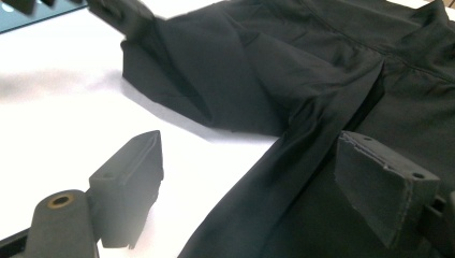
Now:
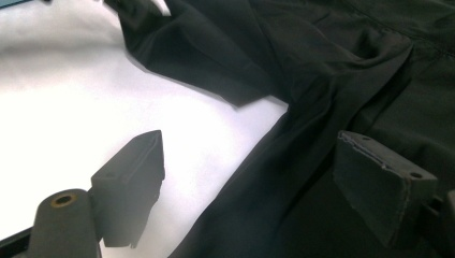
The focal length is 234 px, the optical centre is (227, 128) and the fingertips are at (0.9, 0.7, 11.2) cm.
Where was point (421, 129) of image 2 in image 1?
[394, 139]
